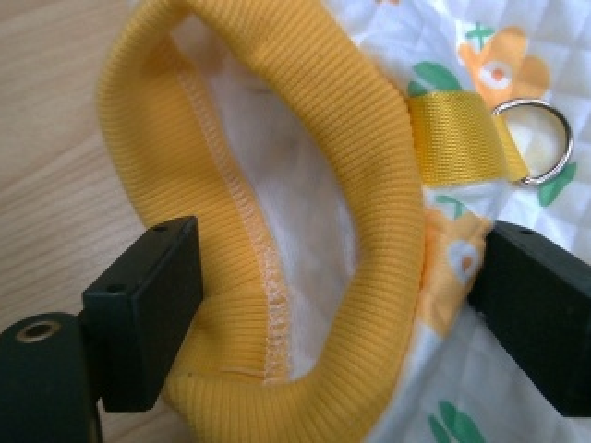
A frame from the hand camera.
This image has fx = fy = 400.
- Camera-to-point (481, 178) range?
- approx. 8.4 cm
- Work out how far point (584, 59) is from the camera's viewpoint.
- approx. 10.6 cm
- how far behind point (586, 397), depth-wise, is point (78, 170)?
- approx. 5.8 cm
